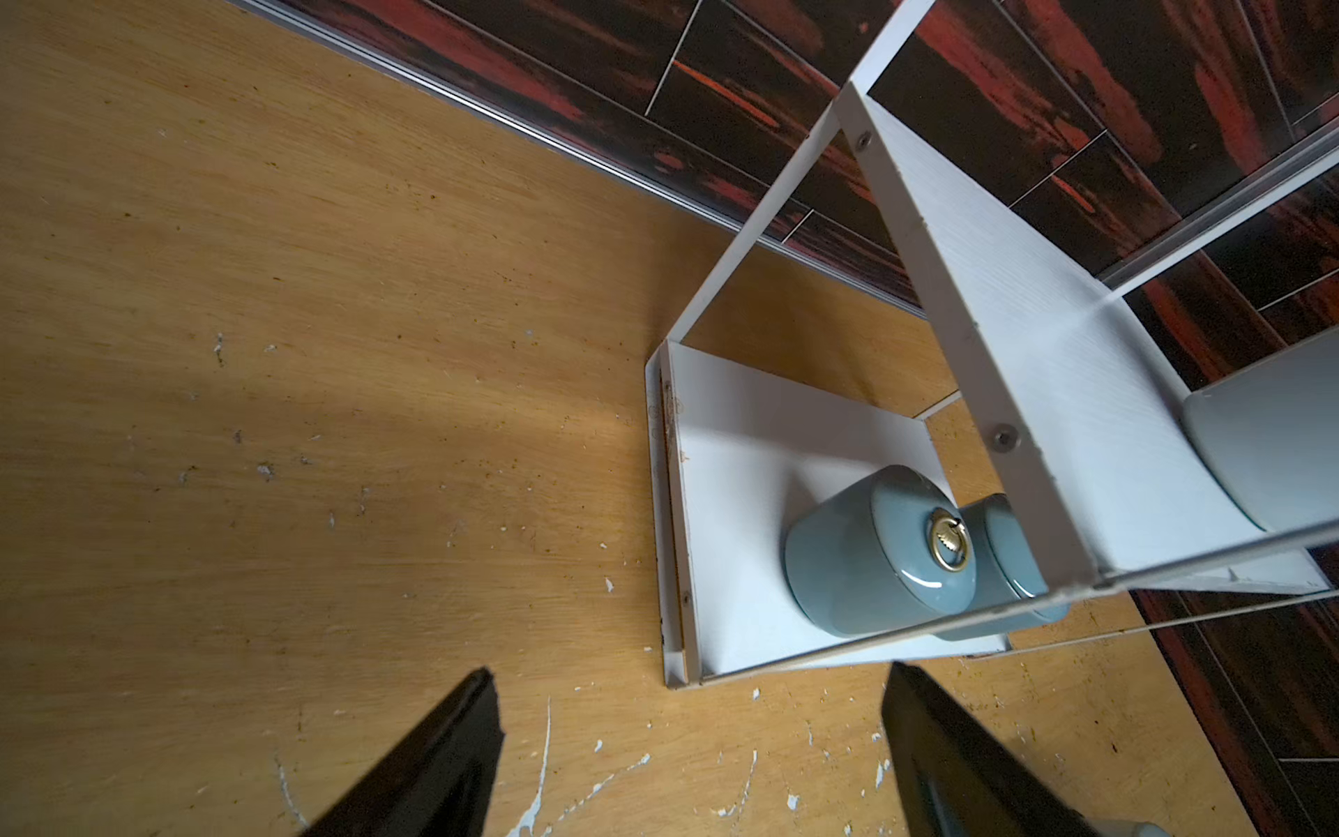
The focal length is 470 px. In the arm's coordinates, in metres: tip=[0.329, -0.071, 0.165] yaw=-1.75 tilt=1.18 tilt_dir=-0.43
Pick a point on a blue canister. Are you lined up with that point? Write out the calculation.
Blue canister: at (881, 565)
Spot straight below the gripper: (500, 746)
Offset right in the picture ≈ 0.137 m
Offset up in the picture ≈ 0.067 m
Picture right, in the arm's axes = (cos(yaw), sin(yaw)) = (cos(-1.75), sin(-1.75)) = (-0.178, -0.984)
Picture up, in the arm's axes = (-sin(yaw), cos(yaw)) = (0.984, -0.178)
Move = offset right × picture right + offset up × picture up = 0.137 × (-0.178, -0.984) + 0.067 × (0.984, -0.178) = (0.042, -0.147) m
Target = tip + move = (0.329, -0.071) + (0.042, -0.147) = (0.371, -0.218) m
Length of the move = √(0.042² + (-0.147)²) = 0.153 m
Lined up (within 0.02 m)? 0.153 ≥ 0.02, so no
